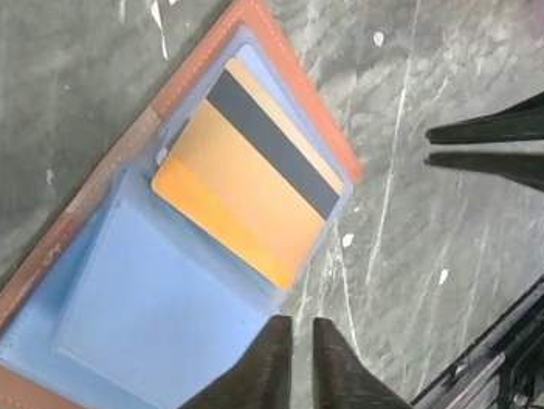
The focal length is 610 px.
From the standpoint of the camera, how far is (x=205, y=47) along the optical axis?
21.1 cm

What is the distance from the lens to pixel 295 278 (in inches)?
10.08

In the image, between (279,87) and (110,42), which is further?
(279,87)

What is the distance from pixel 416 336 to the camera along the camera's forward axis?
361 mm

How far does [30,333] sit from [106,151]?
6.1 centimetres

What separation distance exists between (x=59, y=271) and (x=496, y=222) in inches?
12.35

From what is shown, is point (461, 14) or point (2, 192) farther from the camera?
point (461, 14)

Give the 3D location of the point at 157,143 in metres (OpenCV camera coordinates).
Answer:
(-0.038, -0.020, 0.208)

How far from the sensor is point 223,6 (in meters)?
0.22

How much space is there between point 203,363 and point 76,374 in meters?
0.05

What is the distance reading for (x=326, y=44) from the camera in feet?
0.85

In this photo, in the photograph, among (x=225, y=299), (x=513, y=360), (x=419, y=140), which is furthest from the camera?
(x=513, y=360)

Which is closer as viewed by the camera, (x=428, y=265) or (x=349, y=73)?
(x=349, y=73)

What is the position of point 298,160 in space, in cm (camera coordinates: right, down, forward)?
(1.1, -1.7, 24.4)

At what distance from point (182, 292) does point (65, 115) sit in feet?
0.23

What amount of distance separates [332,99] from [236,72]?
6.7 cm

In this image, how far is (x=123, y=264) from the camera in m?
0.19

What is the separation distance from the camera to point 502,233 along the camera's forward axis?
0.42 metres

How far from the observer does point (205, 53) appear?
0.21 m

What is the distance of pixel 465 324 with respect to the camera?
40.8 cm

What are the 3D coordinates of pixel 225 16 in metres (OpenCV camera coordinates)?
(-0.016, -0.065, 0.215)

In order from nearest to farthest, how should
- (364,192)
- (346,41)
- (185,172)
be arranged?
1. (185,172)
2. (346,41)
3. (364,192)

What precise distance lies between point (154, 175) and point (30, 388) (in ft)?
0.25
